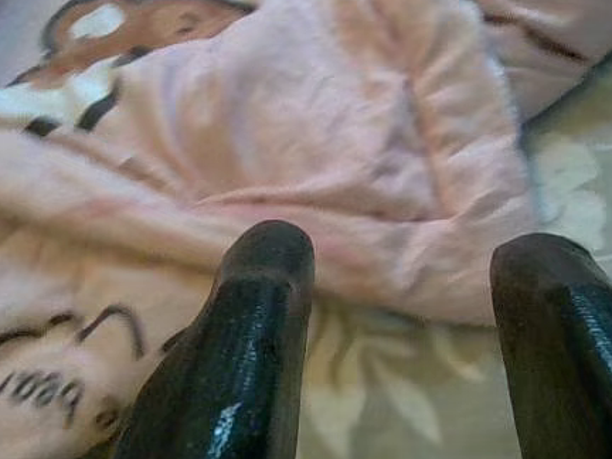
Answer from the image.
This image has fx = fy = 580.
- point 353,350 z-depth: 11 inches.
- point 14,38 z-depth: 17 inches.
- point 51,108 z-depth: 13 inches.
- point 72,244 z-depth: 11 inches.
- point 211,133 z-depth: 12 inches.
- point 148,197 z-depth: 11 inches.
